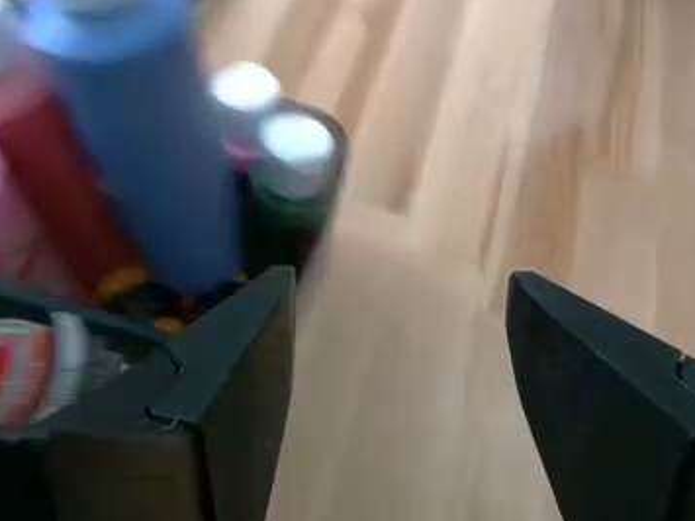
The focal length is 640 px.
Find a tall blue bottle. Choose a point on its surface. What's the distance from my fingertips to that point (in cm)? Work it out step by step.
Where the fingertips would meet: pixel (405, 310), depth ≈ 11.0 cm
Tall blue bottle: pixel (110, 14), depth ≈ 17.9 cm
Forward = object depth - fingertip depth = 17.9 - 11.0 = 6.9 cm
Right of the fingertips ≈ -7.7 cm
Down from the fingertips ≈ -7.1 cm
Distance = √(forward² + right² + down²) = √(6.9² + (-7.7)² + (-7.1)²) = 12.5 cm
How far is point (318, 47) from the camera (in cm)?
42.9
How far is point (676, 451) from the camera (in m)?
0.060
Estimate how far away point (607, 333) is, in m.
0.080
